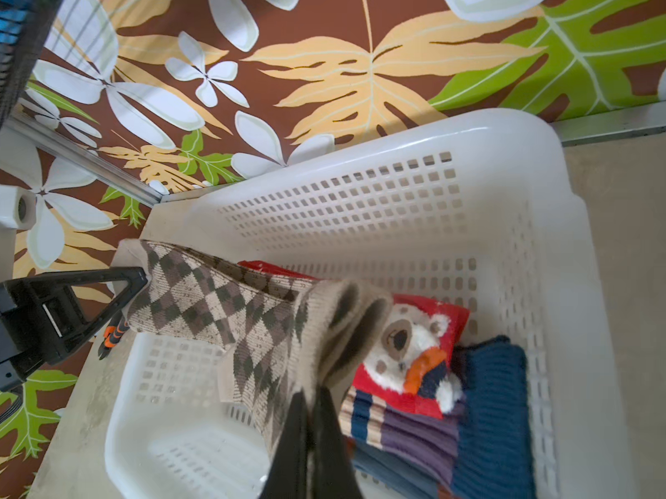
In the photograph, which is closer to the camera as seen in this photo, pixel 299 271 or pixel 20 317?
pixel 20 317

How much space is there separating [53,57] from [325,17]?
1.240ft

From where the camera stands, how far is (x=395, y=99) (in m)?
0.29

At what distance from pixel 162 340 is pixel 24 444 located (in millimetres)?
584

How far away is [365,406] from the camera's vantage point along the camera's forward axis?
0.686 feet

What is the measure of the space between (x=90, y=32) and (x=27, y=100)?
0.30 metres

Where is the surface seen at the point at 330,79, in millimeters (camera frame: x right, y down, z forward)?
(-4, -162, 288)

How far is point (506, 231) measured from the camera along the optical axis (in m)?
0.20

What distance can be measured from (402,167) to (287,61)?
0.17m

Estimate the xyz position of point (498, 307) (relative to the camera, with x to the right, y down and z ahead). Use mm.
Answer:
(119, 39, 220)

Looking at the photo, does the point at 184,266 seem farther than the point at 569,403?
Yes

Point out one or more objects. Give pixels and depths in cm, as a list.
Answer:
- dark blue knit sock (486,388): 15.9 cm

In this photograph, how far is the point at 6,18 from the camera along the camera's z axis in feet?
0.38

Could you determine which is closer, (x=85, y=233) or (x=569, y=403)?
(x=569, y=403)

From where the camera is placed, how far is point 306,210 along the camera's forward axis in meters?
0.28

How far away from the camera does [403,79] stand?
0.27 m

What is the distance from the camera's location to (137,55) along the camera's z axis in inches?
12.04

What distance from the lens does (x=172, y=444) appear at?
0.845 feet
